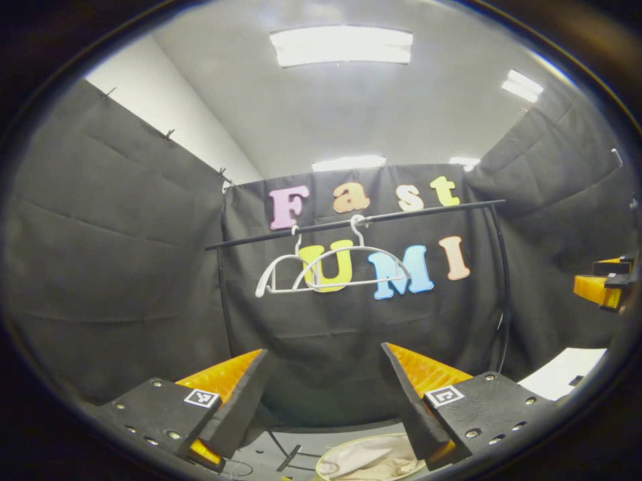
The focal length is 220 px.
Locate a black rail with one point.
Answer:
(429, 210)

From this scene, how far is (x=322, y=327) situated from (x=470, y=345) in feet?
2.277

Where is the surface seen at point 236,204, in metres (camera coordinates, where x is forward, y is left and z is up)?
(1.209, 0.513, 0.252)

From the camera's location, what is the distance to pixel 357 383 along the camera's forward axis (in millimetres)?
719

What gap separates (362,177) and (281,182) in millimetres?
480

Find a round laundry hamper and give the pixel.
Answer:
(336, 451)

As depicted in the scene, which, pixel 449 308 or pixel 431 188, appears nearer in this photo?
pixel 449 308

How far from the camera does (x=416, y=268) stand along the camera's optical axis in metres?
0.892

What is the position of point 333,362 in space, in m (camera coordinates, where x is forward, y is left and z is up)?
(0.783, -0.053, -0.596)

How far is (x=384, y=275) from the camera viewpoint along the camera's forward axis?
91.5 cm

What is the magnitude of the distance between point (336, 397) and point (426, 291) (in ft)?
2.236

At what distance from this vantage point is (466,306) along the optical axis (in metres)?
0.752

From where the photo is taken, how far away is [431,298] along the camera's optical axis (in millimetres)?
812

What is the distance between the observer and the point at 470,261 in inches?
32.88

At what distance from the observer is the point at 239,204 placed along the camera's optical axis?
47.49 inches

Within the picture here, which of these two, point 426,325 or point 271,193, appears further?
point 271,193

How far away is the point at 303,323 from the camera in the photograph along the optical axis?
0.869 m

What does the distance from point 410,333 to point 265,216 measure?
988 mm
